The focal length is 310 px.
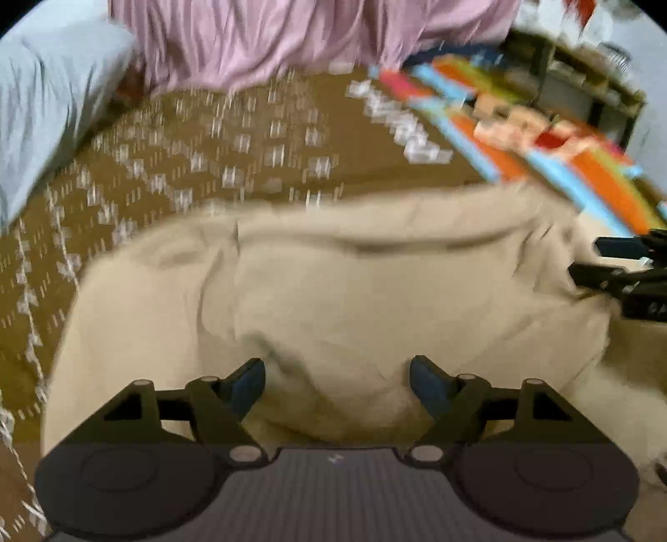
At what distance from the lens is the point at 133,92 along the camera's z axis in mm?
763

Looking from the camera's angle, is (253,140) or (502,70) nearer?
(253,140)

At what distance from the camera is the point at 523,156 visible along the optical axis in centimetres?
44.4

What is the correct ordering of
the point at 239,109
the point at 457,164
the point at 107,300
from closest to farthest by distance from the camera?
1. the point at 107,300
2. the point at 457,164
3. the point at 239,109

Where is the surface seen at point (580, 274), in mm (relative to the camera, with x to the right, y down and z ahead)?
(163, -11, 160)

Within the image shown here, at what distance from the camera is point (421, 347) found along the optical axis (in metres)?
0.163

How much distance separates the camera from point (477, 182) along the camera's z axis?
1.208 ft

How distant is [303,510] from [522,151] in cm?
61.6

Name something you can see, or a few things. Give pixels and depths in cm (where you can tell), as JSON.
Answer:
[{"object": "large beige garment", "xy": [354, 283], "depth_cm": 18.0}, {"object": "dark shelf", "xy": [583, 79]}, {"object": "brown patterned bedsheet", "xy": [233, 158], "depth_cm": 37.7}]

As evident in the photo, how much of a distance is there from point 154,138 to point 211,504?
577 millimetres

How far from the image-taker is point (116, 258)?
0.766 feet

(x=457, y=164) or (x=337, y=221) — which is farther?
(x=457, y=164)

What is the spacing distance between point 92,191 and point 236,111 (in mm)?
309

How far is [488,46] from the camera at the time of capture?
0.875 metres

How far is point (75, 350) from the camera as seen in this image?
0.537ft

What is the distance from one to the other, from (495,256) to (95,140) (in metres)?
0.763

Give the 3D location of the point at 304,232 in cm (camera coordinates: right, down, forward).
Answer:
(-2.1, -3.6, 19.1)

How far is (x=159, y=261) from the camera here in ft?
0.771
